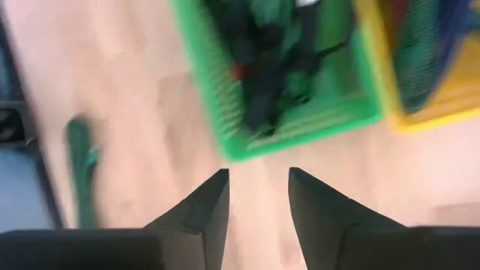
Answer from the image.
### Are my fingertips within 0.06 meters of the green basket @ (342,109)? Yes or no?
no

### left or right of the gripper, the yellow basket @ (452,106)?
right

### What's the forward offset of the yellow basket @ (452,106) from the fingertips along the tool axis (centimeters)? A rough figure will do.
7 centimeters

